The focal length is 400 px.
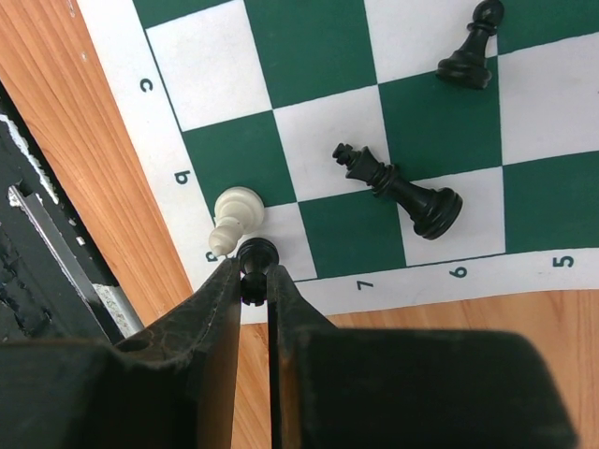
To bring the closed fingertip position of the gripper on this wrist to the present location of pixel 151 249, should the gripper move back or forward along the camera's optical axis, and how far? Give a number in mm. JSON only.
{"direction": "forward", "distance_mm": 30}

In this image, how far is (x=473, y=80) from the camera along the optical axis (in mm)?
124

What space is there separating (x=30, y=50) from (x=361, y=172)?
13.2 centimetres

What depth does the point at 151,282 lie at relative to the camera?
0.188 m

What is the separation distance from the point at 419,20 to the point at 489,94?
0.110 feet

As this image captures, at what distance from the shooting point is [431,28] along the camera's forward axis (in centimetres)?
12.7

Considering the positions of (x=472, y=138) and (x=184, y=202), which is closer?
(x=472, y=138)

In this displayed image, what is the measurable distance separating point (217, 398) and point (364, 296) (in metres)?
0.102

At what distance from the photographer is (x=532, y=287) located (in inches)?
6.54

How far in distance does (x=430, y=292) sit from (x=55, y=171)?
168mm

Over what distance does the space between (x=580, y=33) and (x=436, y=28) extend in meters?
0.041

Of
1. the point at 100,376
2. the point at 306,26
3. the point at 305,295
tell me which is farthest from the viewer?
the point at 305,295

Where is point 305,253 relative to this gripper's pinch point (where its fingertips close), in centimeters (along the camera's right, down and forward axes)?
(1.9, -0.5, 2.1)

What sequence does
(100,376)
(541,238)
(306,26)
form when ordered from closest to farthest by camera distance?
(100,376)
(306,26)
(541,238)

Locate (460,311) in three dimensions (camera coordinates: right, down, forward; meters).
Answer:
(0.068, 0.037, 0.176)

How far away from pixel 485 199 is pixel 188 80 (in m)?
0.116

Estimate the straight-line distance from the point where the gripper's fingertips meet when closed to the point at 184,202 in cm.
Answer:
4.4

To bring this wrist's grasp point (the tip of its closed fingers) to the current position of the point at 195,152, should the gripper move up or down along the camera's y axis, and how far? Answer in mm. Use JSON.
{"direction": "up", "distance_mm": 45}

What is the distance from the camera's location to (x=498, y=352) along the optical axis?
0.113 feet

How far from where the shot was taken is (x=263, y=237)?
0.552ft

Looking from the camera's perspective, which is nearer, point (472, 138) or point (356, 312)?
point (472, 138)

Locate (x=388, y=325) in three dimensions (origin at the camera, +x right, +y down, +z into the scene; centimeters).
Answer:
(4.0, 4.6, 18.5)

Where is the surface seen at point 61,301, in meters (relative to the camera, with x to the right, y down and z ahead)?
(-0.125, 0.040, 0.201)

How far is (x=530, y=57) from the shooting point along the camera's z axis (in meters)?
0.129

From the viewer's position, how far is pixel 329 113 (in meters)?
0.142

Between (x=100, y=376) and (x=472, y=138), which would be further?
(x=472, y=138)

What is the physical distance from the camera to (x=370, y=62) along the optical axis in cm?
13.3
